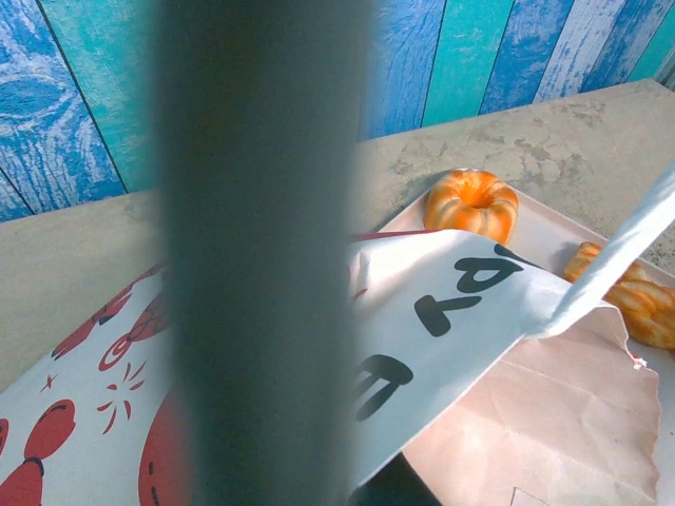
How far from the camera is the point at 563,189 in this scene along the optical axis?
0.477 m

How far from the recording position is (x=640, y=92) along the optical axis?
0.624 metres

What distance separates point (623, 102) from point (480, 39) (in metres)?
0.274

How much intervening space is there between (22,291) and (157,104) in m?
0.210

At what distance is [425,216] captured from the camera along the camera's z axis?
41.4 cm

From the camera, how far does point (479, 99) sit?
56.6cm

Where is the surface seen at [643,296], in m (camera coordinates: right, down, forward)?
(0.264, 0.037, 0.353)

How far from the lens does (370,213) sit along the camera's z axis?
1.440ft

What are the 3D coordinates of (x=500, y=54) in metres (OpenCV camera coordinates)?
(0.206, -0.255, 0.523)

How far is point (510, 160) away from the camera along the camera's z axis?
0.507 meters

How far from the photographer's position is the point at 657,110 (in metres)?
0.594

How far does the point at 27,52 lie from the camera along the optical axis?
337mm

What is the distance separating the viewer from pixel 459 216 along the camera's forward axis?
379mm

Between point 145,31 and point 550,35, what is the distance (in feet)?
1.595

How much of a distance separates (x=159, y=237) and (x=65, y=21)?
194 mm

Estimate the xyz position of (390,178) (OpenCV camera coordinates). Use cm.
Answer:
(5.9, -8.6, 47.6)

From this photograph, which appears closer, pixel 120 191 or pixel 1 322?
pixel 1 322

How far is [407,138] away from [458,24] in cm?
13.9

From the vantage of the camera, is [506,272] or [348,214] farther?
[348,214]

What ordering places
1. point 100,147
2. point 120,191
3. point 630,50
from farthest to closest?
point 630,50 → point 120,191 → point 100,147

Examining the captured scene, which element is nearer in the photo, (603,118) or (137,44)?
(137,44)

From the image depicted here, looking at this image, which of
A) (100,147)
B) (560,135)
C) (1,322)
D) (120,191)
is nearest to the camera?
(1,322)

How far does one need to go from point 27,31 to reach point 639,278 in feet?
1.851
